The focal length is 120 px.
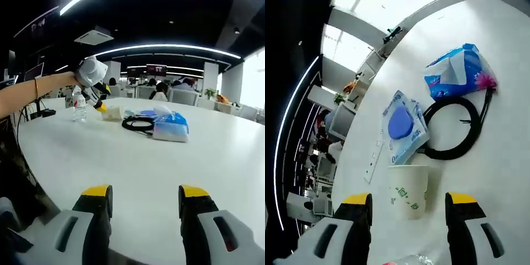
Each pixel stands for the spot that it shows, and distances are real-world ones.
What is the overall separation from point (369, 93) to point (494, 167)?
2.946 ft

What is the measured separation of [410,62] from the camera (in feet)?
1.602

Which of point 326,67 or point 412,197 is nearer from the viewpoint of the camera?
point 412,197

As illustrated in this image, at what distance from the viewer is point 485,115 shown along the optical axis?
153 millimetres

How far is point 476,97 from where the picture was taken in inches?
6.92

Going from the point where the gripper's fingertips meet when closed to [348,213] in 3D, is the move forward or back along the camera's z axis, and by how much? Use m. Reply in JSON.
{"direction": "back", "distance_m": 0.055}

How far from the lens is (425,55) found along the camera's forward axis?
0.406m

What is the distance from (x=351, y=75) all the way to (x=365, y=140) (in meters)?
5.004

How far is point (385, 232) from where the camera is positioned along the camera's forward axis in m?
0.217

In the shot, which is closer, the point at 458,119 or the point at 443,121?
the point at 458,119

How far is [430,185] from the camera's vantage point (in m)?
0.186

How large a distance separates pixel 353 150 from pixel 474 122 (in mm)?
584

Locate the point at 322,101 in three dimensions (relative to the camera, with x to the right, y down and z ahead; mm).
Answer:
(-3530, -1473, 4456)

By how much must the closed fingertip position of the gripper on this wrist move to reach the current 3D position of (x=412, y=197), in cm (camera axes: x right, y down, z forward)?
(0.7, 3.5, 2.8)

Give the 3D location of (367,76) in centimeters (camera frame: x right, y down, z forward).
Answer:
(-98.2, -175.3, 328.5)

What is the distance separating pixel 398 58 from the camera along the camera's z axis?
704 mm

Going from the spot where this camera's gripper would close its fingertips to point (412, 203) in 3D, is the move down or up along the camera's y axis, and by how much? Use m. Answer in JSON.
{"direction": "down", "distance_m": 0.044}

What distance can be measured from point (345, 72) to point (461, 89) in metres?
5.400

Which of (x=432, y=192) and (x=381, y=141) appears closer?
(x=432, y=192)

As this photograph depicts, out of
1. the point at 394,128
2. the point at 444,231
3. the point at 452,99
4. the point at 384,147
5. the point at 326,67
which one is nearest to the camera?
the point at 444,231

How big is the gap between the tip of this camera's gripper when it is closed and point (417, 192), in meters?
0.045

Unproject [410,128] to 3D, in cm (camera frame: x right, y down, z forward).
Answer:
(2.7, -0.9, 25.3)

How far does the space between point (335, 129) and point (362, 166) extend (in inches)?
46.71

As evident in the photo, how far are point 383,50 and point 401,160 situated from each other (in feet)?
9.519

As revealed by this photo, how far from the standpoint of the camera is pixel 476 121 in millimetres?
155

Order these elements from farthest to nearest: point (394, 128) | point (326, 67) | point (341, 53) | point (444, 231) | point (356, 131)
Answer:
point (326, 67), point (341, 53), point (356, 131), point (394, 128), point (444, 231)

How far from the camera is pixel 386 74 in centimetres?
73.1
